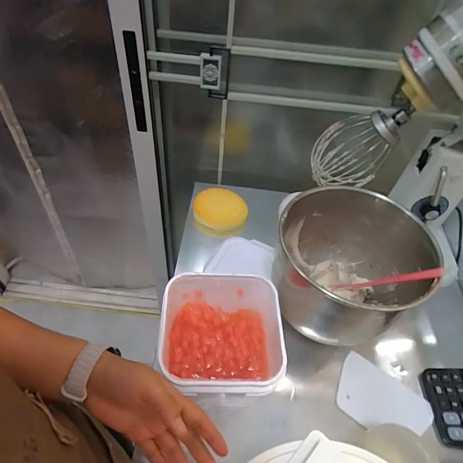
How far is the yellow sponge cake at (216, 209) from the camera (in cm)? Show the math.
Edges: (192, 209), (248, 209)
Real span ≈ 12.9 cm
Span in pixels = 248 − 192 = 56 px
Focal length ≈ 340 px
Depth = focal length × real span / span in pixels = 340 × 12.9 / 56 = 78.3 cm
